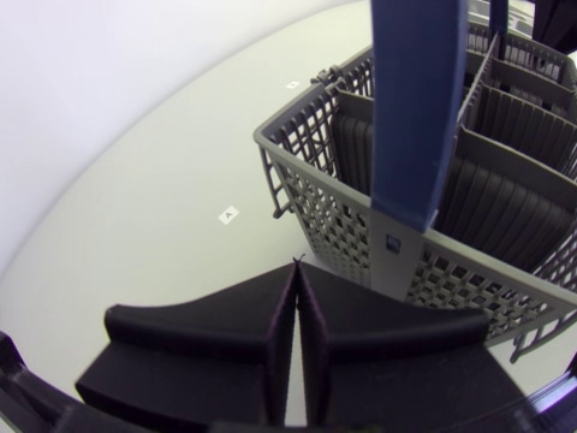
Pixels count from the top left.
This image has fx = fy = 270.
Looking at this photo, what's the depth of the spot at (x=120, y=60)? Tell me briefly.
Looks like 15.2 inches.

How far away does the spot at (x=77, y=315) sit from the point where this was shot? Tell me briefly.
Approximately 9.2 inches.

How far is the spot at (x=120, y=60) from the spot at (x=95, y=30)? Tell me briefly.
I'd say 3.5 inches.

Give the 3D distance separating the spot at (x=235, y=114) and the spot at (x=77, y=315). Tell me briefly.
~13.4 inches

Find the real distance, not the image one, between the spot at (x=498, y=357) and the spot at (x=271, y=219). Tell me briefly.
Best guess: 8.4 inches.

Which is closest to the camera between the spot at (x=182, y=144) and the spot at (x=271, y=219)? Tell me briefly.
It looks like the spot at (x=271, y=219) is nearer.

Along the viewing direction, how far away is the spot at (x=498, y=357)? Tell me briefly.
Maybe 4.8 inches.

